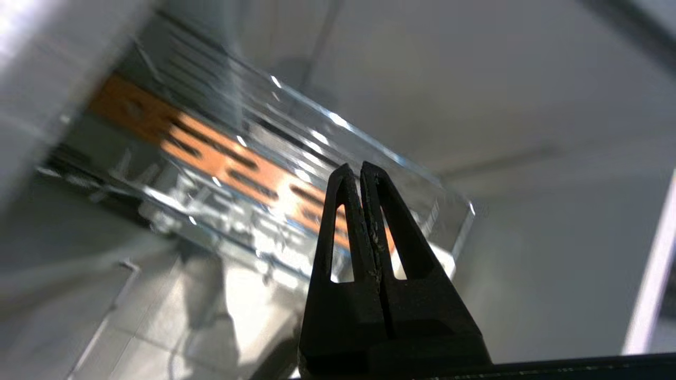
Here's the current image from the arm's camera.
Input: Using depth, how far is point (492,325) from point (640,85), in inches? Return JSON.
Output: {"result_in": 10.2}
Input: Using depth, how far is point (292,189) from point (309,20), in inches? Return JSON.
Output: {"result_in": 7.7}
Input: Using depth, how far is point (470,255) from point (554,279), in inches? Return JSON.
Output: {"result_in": 5.9}
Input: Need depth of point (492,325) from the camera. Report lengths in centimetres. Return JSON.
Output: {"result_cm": 33.7}
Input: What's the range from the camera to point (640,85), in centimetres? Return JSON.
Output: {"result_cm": 30.5}
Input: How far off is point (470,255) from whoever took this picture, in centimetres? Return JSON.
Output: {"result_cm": 43.9}
